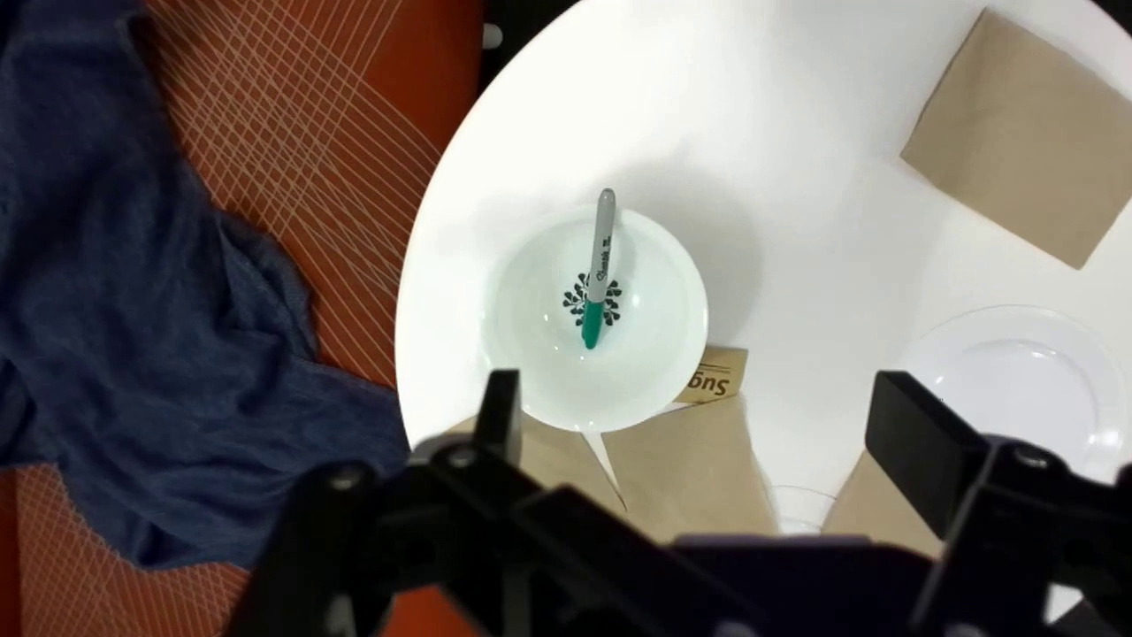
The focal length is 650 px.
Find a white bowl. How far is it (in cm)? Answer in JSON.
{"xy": [595, 390], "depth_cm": 44.9}
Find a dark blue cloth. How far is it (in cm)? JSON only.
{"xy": [171, 395], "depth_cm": 71.4}
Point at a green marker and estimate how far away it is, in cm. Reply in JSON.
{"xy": [607, 202], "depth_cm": 37.9}
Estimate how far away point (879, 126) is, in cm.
43.8
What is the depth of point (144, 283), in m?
0.69
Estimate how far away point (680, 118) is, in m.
0.44
